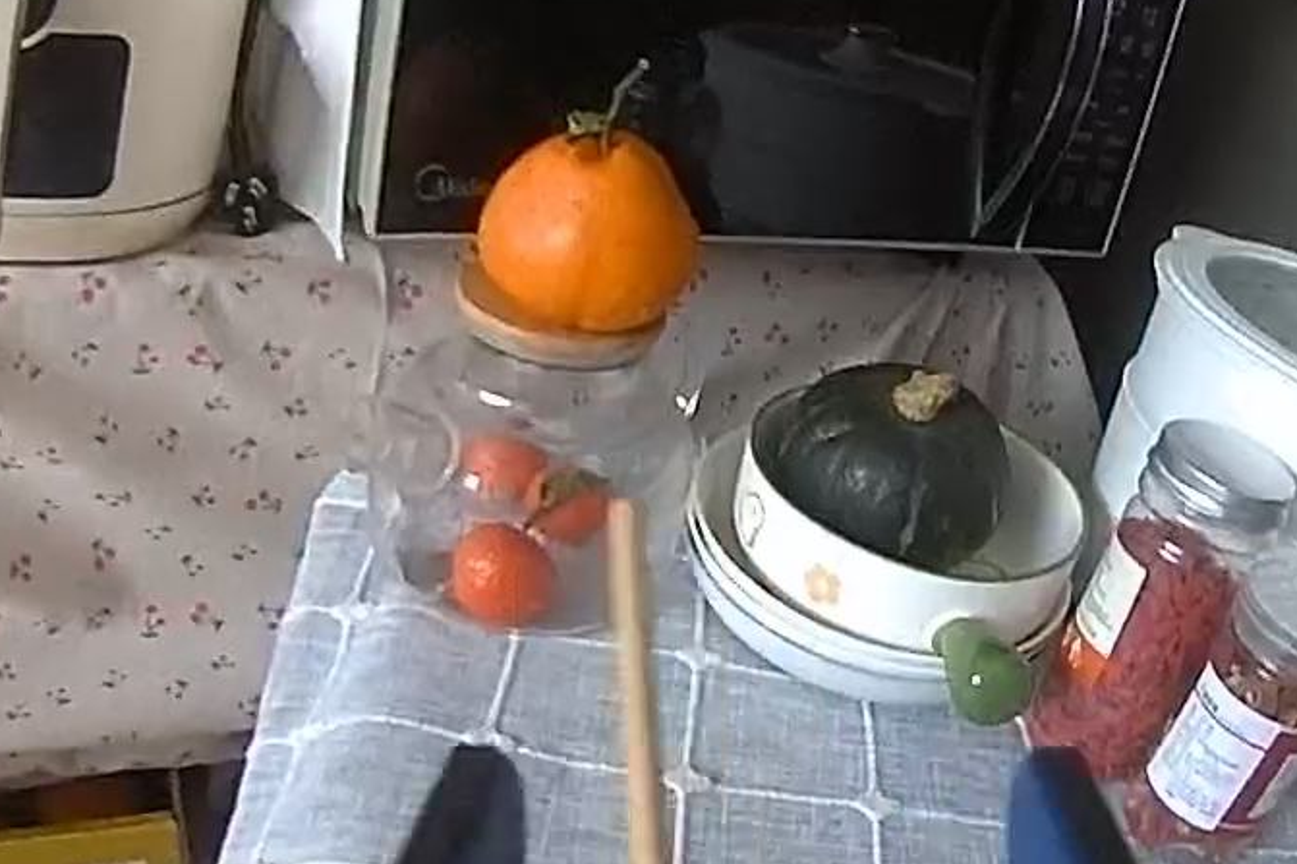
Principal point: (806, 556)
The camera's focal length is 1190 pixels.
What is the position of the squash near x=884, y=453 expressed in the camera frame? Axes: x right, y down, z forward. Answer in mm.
(47, -10, 460)
